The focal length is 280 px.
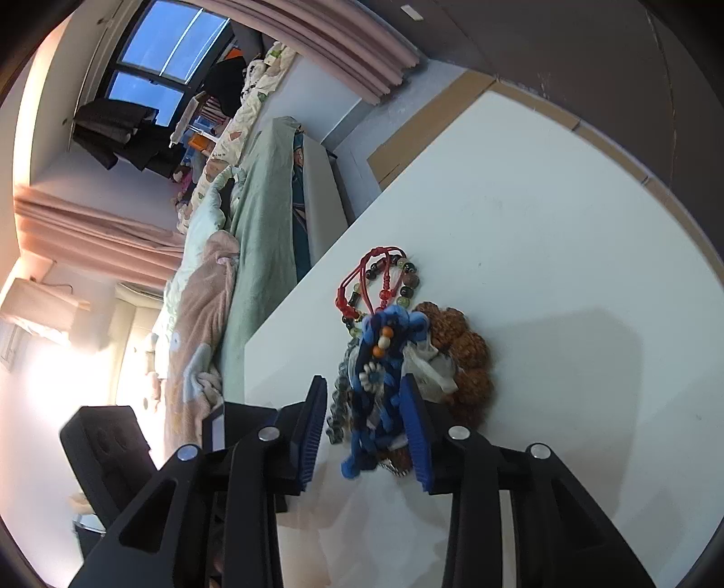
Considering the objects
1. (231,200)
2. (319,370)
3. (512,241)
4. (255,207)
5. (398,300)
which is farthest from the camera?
(231,200)

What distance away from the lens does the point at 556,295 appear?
10.9 centimetres

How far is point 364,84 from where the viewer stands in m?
1.10

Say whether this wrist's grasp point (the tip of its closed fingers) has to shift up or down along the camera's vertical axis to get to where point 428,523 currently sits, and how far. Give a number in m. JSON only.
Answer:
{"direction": "down", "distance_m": 0.086}

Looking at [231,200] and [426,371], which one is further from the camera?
[231,200]

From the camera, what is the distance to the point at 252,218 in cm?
65.5

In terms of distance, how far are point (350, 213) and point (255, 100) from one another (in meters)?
0.96

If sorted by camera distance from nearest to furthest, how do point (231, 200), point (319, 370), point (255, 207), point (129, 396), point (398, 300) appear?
point (398, 300) → point (319, 370) → point (255, 207) → point (231, 200) → point (129, 396)

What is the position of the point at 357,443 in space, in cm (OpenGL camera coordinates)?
(-0.2, -6.4, -12.3)

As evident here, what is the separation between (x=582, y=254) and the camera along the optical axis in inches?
3.95

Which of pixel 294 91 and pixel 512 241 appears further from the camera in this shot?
pixel 294 91

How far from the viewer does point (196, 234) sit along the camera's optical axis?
2.649 feet

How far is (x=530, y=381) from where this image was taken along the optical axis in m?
0.11

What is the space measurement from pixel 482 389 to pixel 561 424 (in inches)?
1.69

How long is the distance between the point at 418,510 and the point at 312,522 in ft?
0.39

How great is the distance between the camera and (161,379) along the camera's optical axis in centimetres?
121.6

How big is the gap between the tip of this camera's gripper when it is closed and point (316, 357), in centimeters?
12.4

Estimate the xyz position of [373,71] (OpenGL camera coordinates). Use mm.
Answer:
(62, 1246, -1049)

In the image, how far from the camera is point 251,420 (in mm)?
246

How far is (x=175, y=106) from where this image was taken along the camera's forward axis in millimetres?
1586

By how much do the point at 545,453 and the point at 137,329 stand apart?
109.41 inches

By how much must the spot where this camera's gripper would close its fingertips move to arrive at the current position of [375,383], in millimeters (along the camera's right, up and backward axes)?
(5, 4, 8)

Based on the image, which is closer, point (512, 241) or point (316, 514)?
point (512, 241)

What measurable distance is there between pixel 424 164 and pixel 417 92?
1314 mm

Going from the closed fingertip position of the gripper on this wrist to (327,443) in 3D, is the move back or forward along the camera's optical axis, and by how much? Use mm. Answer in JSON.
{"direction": "forward", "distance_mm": 75}

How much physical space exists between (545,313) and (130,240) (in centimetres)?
236.7

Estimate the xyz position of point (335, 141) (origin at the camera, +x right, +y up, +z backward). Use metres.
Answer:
(-0.164, 1.042, -1.486)
